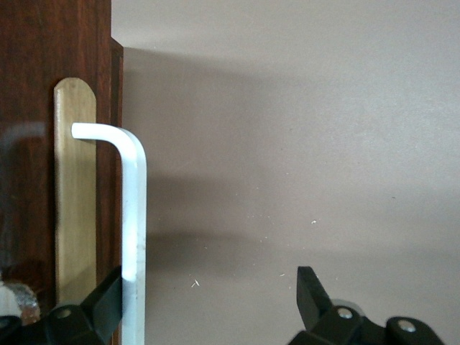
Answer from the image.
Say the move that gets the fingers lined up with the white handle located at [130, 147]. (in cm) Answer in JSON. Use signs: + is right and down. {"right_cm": -3.5, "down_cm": -7.8}
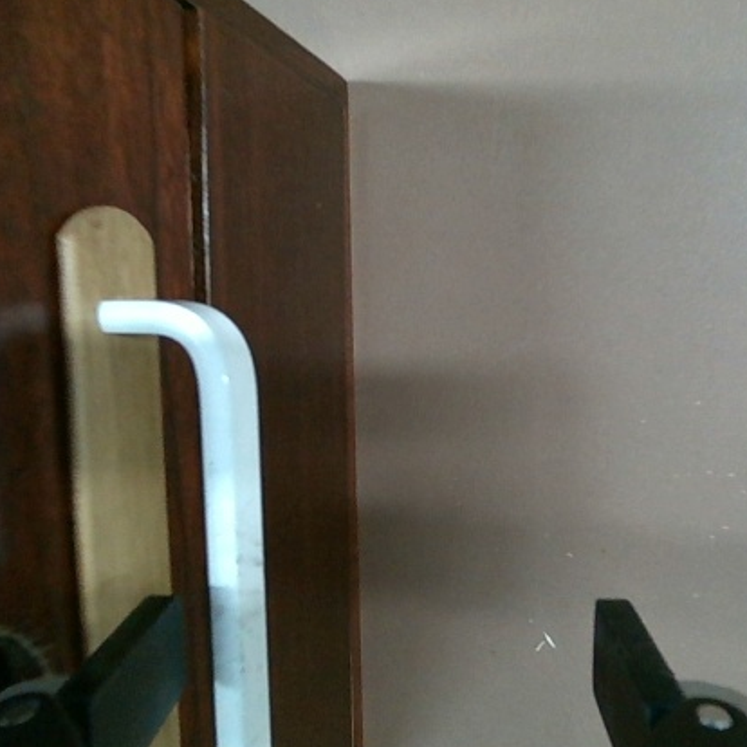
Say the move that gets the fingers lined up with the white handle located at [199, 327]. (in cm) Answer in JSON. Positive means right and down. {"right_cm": -3.8, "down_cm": -7.3}
